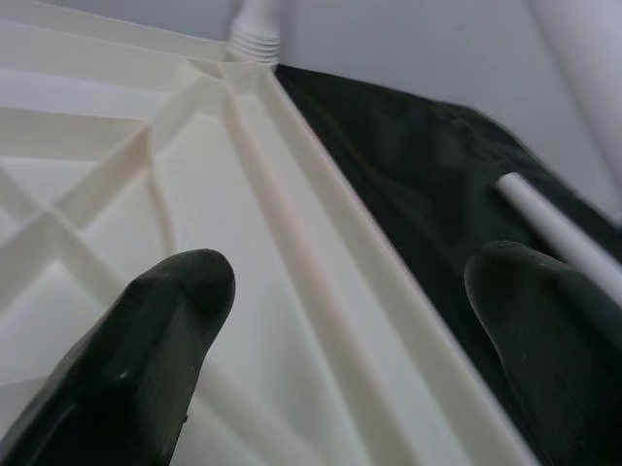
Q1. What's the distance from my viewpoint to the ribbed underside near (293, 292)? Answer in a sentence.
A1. The ribbed underside near (293, 292) lies at roughly 21.3 cm from the camera.

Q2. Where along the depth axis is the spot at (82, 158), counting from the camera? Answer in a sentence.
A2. The spot at (82, 158) sits 22.9 cm from the camera.

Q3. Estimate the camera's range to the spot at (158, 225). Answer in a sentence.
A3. Measured from the camera, the spot at (158, 225) is 21.2 cm away.

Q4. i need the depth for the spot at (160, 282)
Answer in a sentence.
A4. The range from the camera to the spot at (160, 282) is 7.3 cm.

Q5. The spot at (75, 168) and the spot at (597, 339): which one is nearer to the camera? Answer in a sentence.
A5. Checking the spot at (75, 168) against the spot at (597, 339), the one with less depth is the spot at (597, 339).

